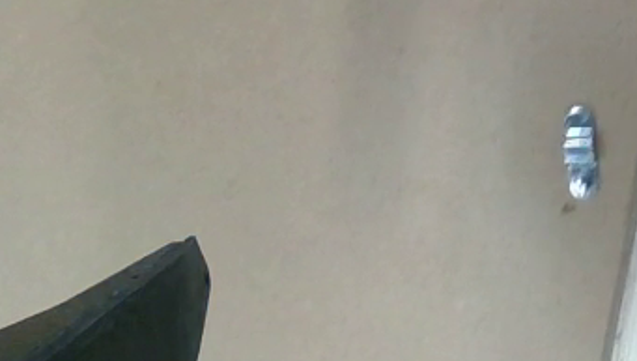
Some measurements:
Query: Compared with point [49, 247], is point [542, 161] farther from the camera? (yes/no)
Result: no
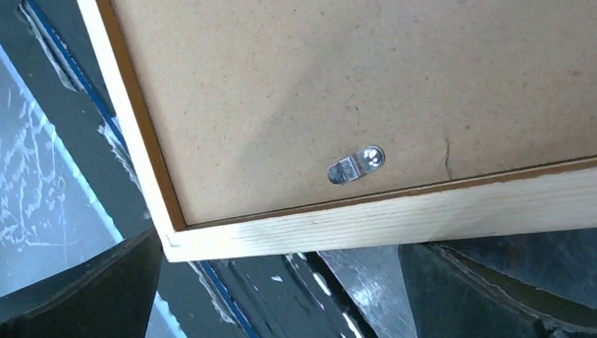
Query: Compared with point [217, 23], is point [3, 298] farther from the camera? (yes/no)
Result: no
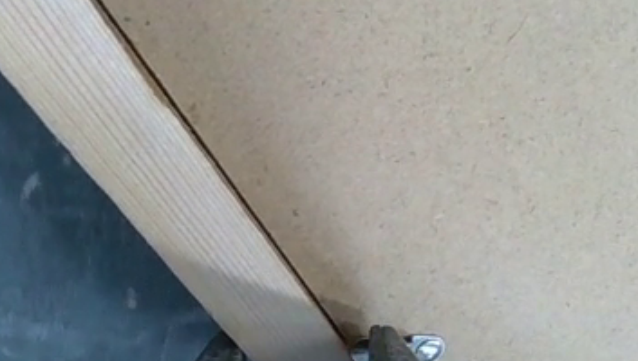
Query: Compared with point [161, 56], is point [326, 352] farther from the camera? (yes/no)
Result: yes
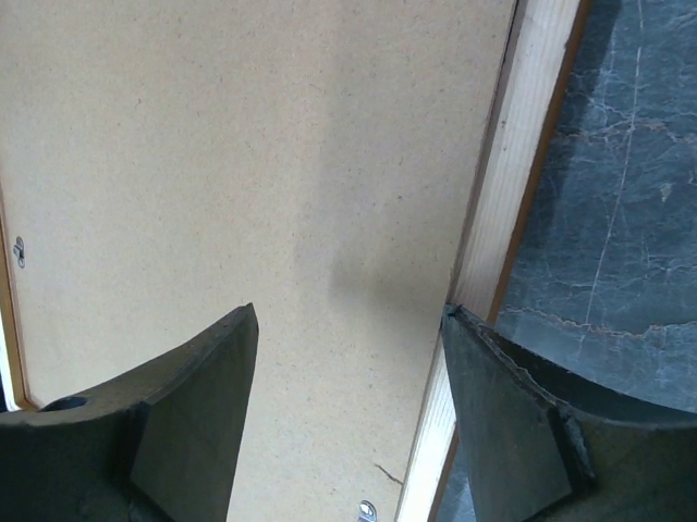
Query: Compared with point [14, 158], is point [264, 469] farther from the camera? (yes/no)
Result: no
